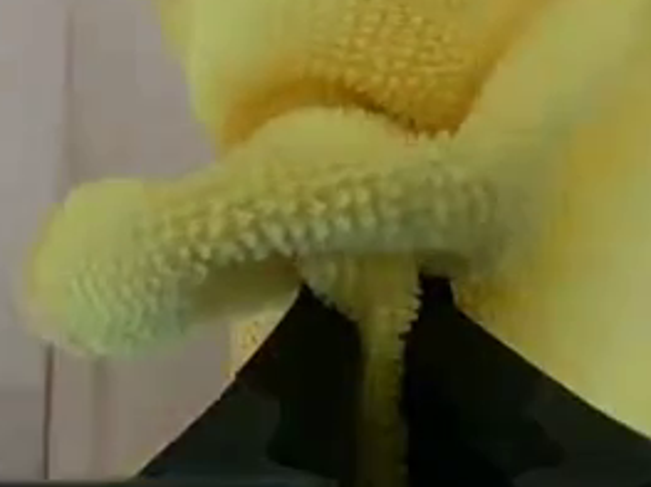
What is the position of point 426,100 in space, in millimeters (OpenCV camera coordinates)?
(12, -18, 98)

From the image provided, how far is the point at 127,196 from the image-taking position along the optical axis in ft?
0.303

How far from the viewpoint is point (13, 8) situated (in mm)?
199

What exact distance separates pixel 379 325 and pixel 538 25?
0.040 metres

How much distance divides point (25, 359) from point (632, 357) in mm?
143

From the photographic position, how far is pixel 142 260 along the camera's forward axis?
0.090 meters

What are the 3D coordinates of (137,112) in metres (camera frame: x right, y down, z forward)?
(-0.046, -0.032, 0.194)

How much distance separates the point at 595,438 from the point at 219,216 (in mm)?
43

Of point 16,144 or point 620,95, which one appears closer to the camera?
point 620,95

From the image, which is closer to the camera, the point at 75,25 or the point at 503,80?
the point at 503,80

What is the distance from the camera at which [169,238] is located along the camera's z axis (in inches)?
3.49

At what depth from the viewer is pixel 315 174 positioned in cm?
8.5

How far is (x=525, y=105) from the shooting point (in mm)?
90

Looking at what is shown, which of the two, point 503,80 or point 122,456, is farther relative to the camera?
point 122,456

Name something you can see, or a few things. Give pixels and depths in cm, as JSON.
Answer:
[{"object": "fabric", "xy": [399, 199], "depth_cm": 8.5}]

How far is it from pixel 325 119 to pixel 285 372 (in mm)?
32

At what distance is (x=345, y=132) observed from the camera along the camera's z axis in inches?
3.59

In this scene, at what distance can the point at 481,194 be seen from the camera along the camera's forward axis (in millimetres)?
85
